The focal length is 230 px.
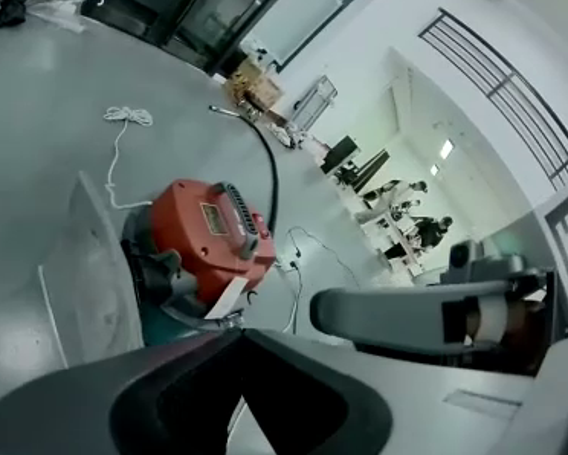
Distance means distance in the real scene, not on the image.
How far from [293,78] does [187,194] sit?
139.37 inches

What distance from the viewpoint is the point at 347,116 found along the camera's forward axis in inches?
183.88

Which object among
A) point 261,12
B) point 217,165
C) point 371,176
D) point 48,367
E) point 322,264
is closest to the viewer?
point 48,367

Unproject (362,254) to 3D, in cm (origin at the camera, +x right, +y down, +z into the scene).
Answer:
(100.5, 33.9, 294.4)

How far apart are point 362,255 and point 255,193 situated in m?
1.872

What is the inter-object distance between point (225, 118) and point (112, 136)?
1364mm

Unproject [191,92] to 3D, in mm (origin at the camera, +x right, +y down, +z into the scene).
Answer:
(-789, -1225, 1764)

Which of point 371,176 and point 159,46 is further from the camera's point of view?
point 371,176

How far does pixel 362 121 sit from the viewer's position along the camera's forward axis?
5.144 m

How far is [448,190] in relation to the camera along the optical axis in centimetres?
612.9

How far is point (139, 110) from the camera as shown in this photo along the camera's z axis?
993mm

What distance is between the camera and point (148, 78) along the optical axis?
1.339 meters

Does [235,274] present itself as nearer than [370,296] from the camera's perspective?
No

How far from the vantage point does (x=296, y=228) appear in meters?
1.764

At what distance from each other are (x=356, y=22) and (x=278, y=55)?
4.139 ft

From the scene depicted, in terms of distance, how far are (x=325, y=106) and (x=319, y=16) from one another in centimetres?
146.6

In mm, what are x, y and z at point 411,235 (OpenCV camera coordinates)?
(2270, 155, 3985)

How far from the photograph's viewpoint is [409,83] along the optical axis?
14.181ft

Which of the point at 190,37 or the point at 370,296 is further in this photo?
the point at 190,37

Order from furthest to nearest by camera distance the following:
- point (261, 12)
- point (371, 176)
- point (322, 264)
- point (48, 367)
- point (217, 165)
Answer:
point (371, 176) > point (261, 12) > point (322, 264) > point (217, 165) > point (48, 367)

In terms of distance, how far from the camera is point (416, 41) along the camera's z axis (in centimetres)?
322.2

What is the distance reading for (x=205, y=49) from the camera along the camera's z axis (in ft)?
7.284

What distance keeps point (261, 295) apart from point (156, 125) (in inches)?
42.27
